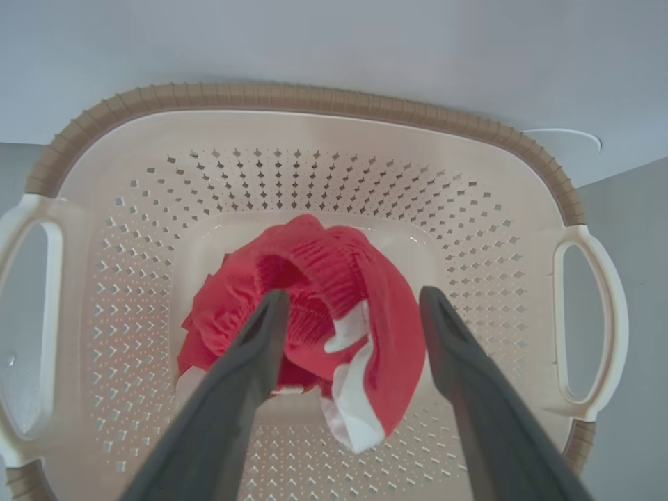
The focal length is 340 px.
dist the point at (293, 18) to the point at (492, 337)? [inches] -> 8.2 inches
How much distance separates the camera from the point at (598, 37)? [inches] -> 6.1 inches
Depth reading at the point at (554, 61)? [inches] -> 6.8 inches
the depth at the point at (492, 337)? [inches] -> 8.4 inches
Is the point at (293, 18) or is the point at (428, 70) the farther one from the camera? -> The point at (428, 70)
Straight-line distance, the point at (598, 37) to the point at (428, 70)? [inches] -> 3.2 inches
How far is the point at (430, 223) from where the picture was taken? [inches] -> 10.2 inches
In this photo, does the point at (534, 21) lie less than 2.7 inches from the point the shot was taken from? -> Nope
